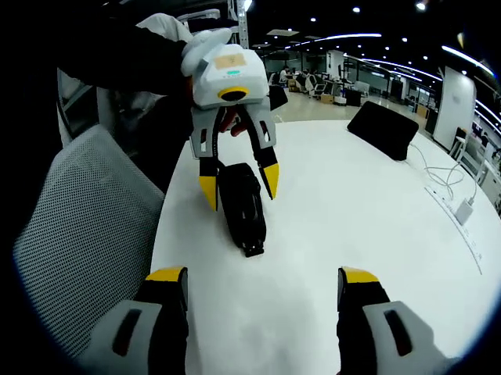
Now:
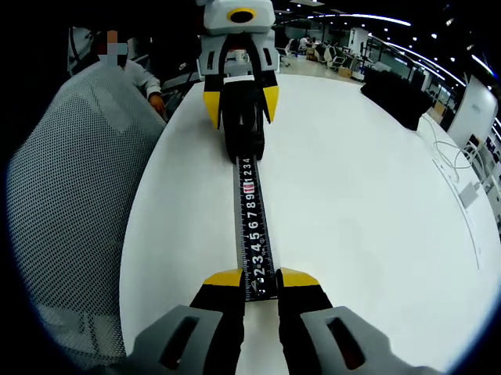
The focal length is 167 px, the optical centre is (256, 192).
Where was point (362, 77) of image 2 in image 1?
[344, 101]
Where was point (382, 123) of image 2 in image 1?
[372, 162]
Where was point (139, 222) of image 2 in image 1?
hidden
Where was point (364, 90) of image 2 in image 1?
[350, 127]
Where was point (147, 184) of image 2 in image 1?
[160, 265]
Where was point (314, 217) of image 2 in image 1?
[316, 286]
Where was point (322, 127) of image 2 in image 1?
[316, 188]
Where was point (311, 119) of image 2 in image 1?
[304, 180]
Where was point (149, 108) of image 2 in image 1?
[148, 181]
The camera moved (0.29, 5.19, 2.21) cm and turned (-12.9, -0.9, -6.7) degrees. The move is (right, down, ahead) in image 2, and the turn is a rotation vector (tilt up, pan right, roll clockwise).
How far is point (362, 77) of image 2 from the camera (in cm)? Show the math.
Match in image 1: (344, 101)
Lens distortion: too large to triangulate
Estimated depth ≈ 292.0 cm
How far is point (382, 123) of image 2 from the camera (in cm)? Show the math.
Match in image 1: (372, 162)
Lens distortion: too large to triangulate
Estimated depth ≈ 28.6 cm
